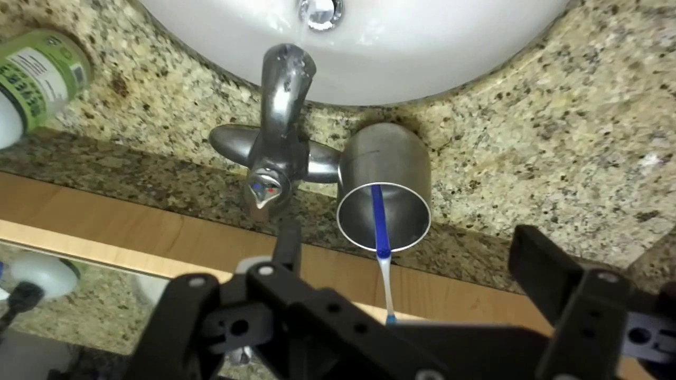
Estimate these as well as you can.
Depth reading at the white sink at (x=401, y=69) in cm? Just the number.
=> 37.9
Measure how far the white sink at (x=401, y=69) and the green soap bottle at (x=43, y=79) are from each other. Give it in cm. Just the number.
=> 31.8
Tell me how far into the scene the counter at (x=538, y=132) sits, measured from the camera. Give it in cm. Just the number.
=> 38.1
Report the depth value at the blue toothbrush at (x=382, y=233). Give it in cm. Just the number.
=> 33.8
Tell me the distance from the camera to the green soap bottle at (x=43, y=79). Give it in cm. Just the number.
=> 32.9
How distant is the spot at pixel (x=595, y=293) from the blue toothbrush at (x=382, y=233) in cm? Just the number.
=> 23.4
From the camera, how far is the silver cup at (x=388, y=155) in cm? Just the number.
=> 33.5
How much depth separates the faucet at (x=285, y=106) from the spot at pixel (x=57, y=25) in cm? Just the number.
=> 5.0
